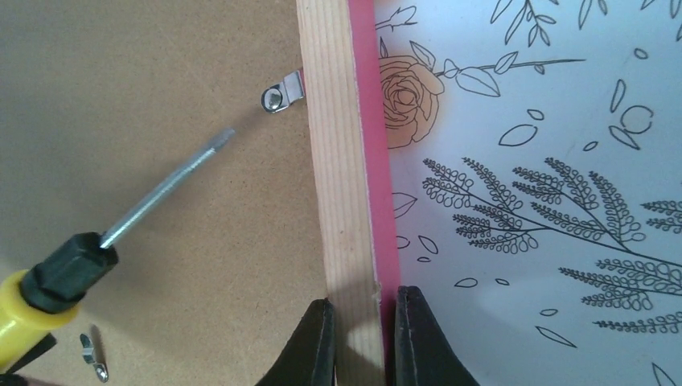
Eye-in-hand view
Q: Is distance camera to the spot at pixel <119, 186> smaller than 0.2 metres?
A: yes
Q: how far away is the spot at pixel <145, 44> from the spot at pixel <13, 233>
(Unit: meters)
A: Looks like 0.129 metres.
Q: Please tell me the depth of the spot at pixel <373, 267> as seen from the camera. (Unit: meters)
A: About 0.083 metres.
Q: For the spot at pixel <13, 233> and the spot at pixel <580, 51>, how much farther from the camera is the first, in meters?
A: Something like 0.094 metres.
Q: Which is the closer of the two, the spot at pixel <589, 220> or the spot at pixel <145, 44>?
A: Closer: the spot at pixel <589, 220>
Q: Does the spot at pixel <341, 336> fall at a range of less than 0.18 metres from the camera?
A: yes
Q: How much distance lies between the spot at pixel <589, 220> and the spot at pixel <373, 267>, point to point, in meters?
A: Looks like 0.052 metres.
